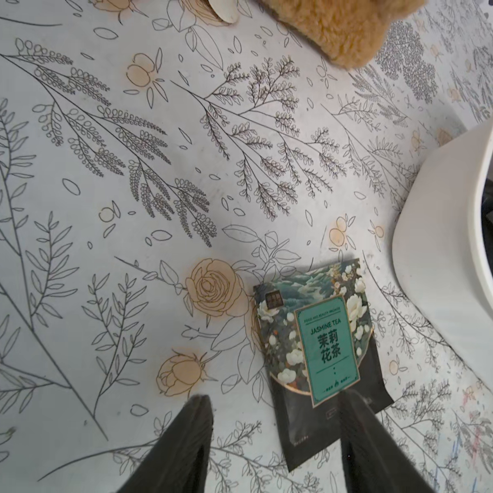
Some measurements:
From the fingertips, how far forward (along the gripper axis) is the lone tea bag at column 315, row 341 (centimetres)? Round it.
About 5 cm.
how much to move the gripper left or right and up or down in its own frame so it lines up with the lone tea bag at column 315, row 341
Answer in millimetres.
26 mm to the right, 25 mm down.
